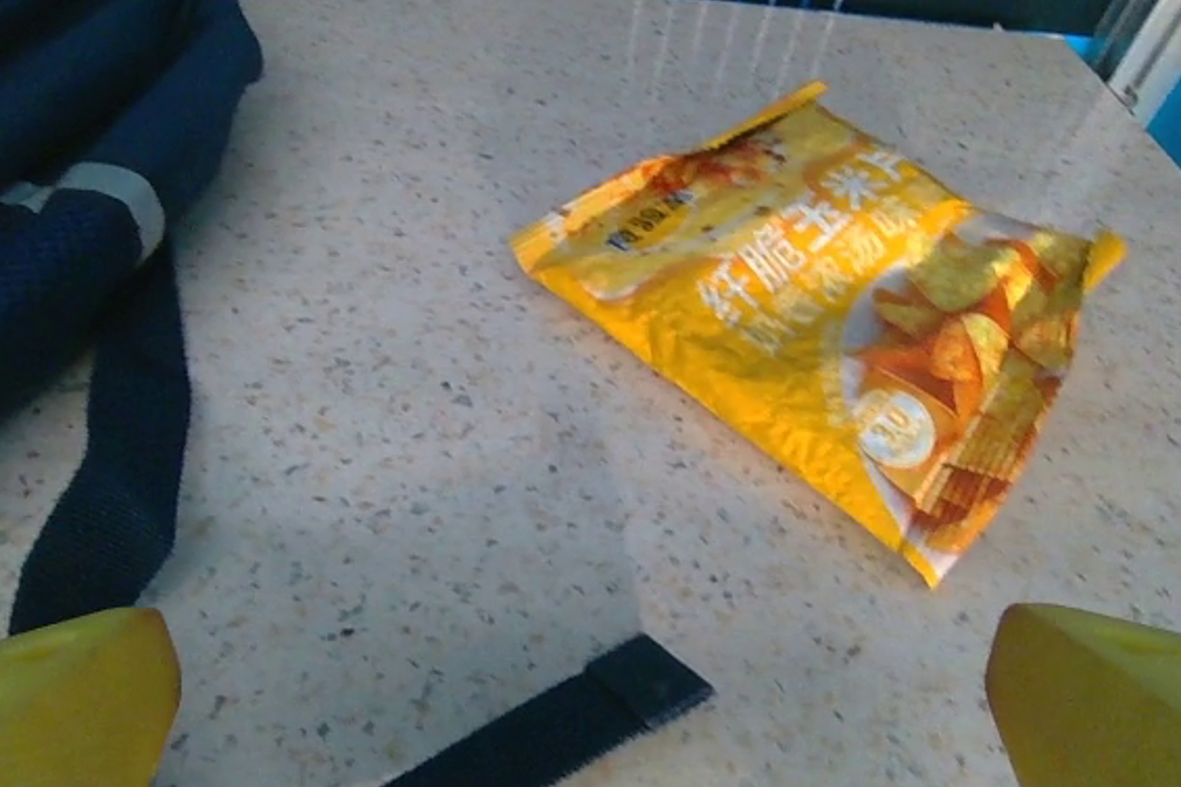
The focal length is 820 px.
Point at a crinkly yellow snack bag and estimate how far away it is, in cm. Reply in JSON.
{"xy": [837, 341], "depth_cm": 21.6}
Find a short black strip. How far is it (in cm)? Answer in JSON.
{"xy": [503, 746], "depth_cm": 16.0}
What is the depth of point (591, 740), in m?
0.162
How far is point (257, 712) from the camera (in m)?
0.161
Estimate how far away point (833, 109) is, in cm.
35.8
